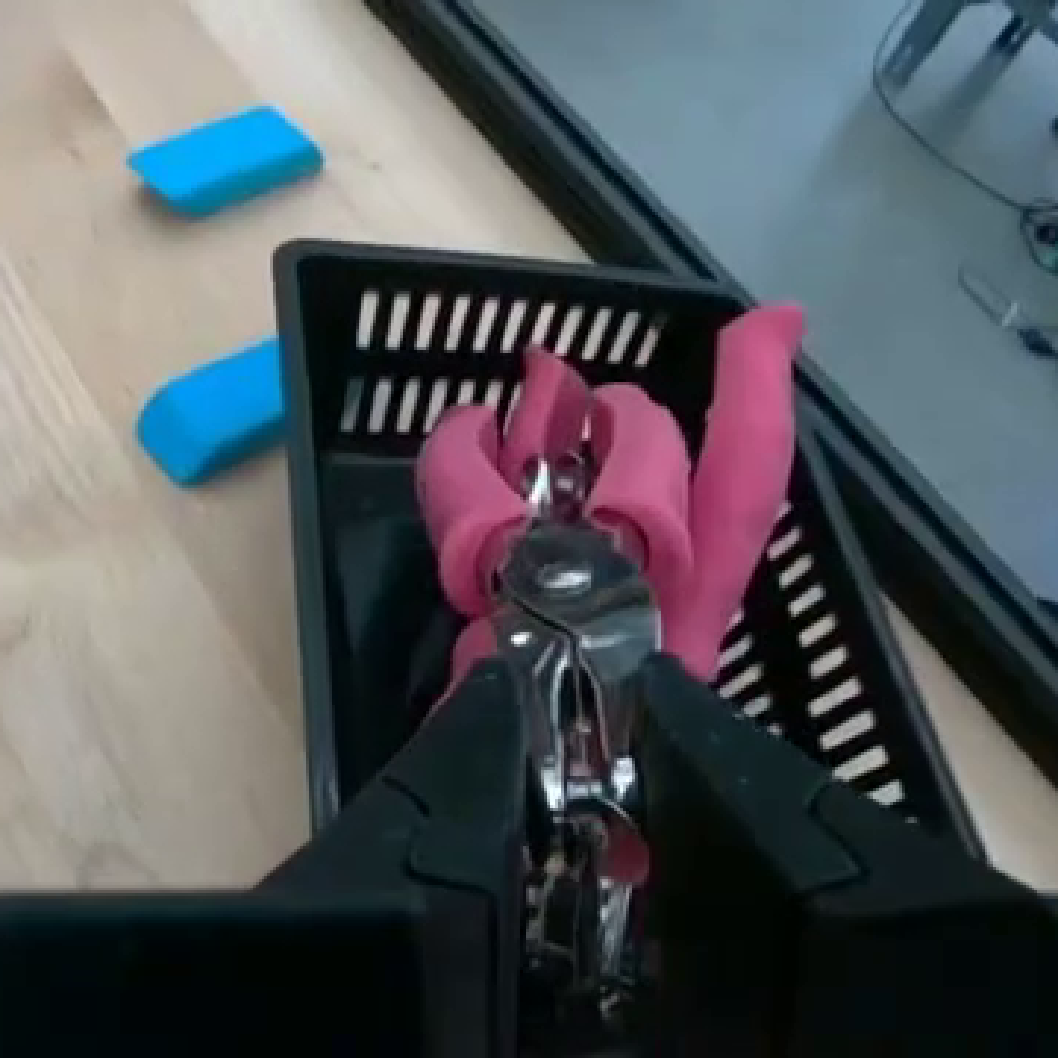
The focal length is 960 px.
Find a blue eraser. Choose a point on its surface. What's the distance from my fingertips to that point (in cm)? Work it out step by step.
Where the fingertips would meet: pixel (572, 699), depth ≈ 10.9 cm
Blue eraser: pixel (242, 157), depth ≈ 26.9 cm
Ahead = object depth - fingertip depth = 26.9 - 10.9 = 16.0 cm
Right of the fingertips ≈ -7.8 cm
Down from the fingertips ≈ -12.6 cm
Distance = √(ahead² + right² + down²) = √(16.0² + (-7.8)² + (-12.6)²) = 21.8 cm
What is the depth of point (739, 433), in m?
0.182
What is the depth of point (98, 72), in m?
0.285
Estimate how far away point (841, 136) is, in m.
2.167
